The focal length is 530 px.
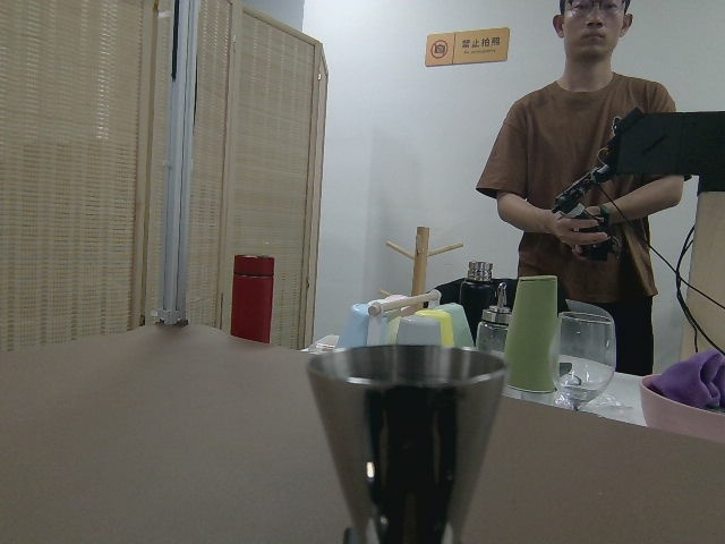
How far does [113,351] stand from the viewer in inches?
26.37

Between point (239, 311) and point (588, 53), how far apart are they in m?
1.163

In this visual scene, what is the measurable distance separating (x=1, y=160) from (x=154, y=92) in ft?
1.263

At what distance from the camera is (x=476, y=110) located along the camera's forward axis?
2.529 m

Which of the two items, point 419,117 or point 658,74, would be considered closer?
point 658,74

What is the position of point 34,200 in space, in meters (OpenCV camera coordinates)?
(-0.701, -0.160, 1.121)

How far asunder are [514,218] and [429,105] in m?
1.299

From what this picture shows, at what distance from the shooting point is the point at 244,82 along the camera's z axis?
5.553 feet

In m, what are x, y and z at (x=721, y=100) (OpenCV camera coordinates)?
(1.420, -0.693, 2.078)

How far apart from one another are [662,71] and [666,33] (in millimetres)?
153

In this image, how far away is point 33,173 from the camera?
3.653ft

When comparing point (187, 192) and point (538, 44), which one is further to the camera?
point (538, 44)

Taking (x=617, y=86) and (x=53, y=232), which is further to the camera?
(x=617, y=86)

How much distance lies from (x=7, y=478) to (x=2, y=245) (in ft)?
2.994

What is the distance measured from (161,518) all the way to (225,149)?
1.470 metres

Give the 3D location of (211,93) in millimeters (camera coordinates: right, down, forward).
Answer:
(-453, -541, 1570)

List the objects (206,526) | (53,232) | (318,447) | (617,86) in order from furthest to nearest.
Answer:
(617,86)
(53,232)
(318,447)
(206,526)

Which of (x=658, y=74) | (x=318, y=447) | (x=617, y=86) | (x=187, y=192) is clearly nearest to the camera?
(x=318, y=447)

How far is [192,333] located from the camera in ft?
2.605

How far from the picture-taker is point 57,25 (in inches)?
44.03

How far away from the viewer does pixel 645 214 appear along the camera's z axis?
55.58 inches

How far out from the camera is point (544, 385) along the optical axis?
0.685m

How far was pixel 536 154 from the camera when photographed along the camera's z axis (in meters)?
1.521
